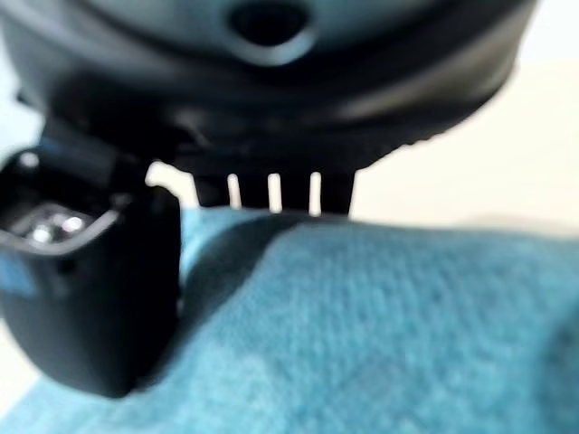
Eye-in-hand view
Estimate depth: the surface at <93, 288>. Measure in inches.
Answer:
2.5 inches
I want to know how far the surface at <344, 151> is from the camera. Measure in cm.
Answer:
7.4 centimeters
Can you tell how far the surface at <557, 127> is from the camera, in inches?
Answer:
7.3 inches
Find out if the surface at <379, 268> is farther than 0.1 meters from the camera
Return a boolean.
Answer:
false
